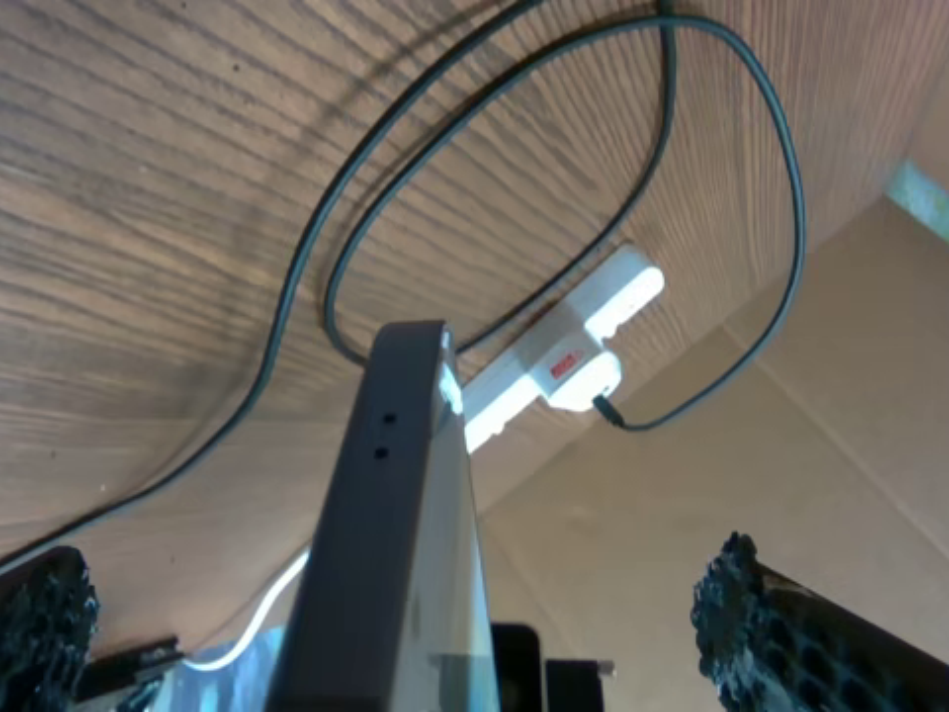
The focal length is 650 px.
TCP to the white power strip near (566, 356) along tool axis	0.292 metres
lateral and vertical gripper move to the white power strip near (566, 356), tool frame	0.099 metres to the right, 0.106 metres down
